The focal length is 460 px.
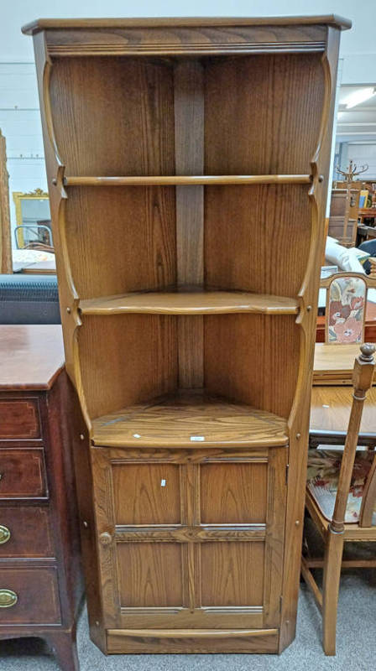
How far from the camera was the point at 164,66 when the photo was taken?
49.1 inches

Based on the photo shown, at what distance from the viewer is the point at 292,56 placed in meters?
1.10

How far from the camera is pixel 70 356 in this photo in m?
1.19

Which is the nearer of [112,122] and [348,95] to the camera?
[112,122]

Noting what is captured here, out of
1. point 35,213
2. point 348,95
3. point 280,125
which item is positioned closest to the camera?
point 280,125

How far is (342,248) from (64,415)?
354 centimetres

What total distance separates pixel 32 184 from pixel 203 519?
4347 mm

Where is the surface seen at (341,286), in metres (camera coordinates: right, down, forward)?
(0.73, -0.23, 2.20)

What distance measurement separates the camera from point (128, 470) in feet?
4.17

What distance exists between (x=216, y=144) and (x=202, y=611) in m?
1.38

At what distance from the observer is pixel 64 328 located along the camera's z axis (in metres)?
1.17

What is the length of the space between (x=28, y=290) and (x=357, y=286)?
4.87 ft

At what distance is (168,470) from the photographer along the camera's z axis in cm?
126

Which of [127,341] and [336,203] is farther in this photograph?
[336,203]

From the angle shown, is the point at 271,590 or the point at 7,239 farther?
the point at 7,239

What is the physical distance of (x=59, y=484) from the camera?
48.1 inches

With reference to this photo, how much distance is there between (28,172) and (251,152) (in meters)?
4.02

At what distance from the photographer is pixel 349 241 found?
6.30 m

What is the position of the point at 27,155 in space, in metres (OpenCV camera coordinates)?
(-1.59, -1.78, 4.55)

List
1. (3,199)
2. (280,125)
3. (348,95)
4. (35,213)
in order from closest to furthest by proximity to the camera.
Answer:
(280,125), (3,199), (35,213), (348,95)

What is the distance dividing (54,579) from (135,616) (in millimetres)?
293

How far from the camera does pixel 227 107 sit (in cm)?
127

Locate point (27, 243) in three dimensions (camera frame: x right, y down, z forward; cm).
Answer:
(-165, -94, 471)
